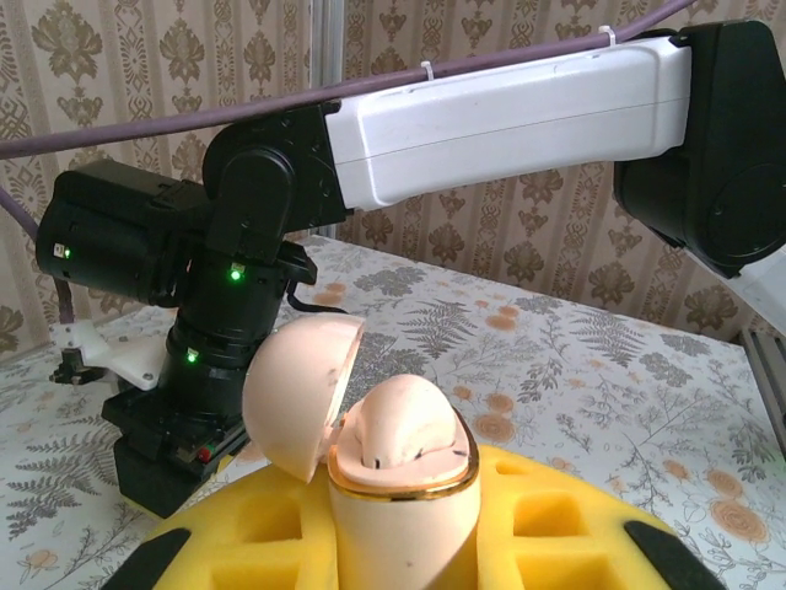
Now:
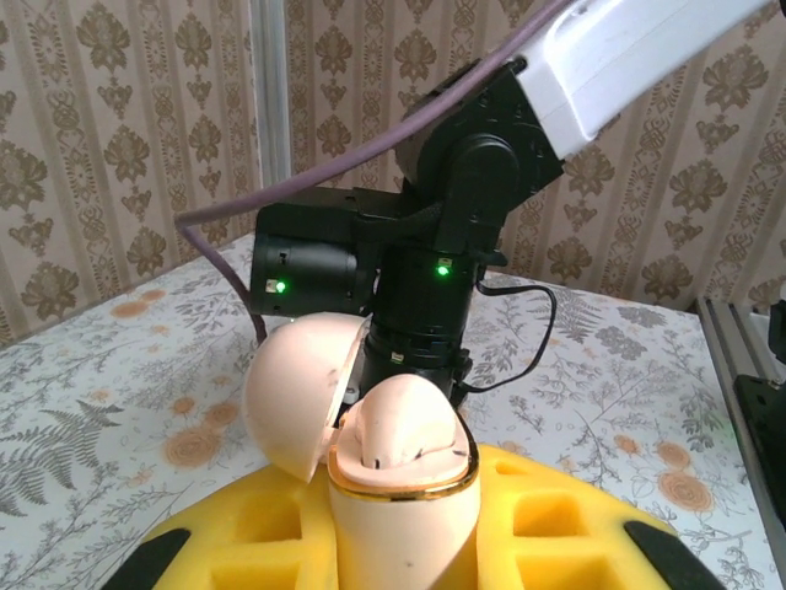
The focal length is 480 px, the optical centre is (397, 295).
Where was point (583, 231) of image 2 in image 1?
[627, 257]
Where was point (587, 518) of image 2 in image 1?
on the gripper
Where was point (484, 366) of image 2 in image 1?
[530, 384]
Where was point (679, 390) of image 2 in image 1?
[727, 419]
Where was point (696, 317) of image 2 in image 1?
[742, 349]
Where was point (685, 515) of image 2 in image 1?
[740, 544]
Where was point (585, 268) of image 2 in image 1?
[626, 294]
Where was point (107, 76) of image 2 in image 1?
[181, 87]
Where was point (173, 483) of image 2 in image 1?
[235, 475]
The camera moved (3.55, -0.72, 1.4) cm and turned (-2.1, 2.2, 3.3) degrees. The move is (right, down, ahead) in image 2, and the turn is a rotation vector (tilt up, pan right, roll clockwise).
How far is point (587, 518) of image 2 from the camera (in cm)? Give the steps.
In image 1: it moves with the camera, so can't triangulate
Estimated depth ≈ 6.3 cm
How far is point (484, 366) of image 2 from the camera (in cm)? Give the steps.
In image 1: (530, 384)
Lens distortion: small
With the camera's turn undone = (530, 384) rotated by (2.1, -2.2, -3.3) degrees = (514, 358)
Parallax in x = 514 - 484 = 30 px
Pixels from centre = 514 - 397 = 117 px
Depth = (focal length · move right - pixels from centre · move ahead) / parallax = (480 · 3.55 - 117 · 1.4) / 30 = (1704 - 163.8) / 30 = 1540.2 / 30 = 51.3 cm
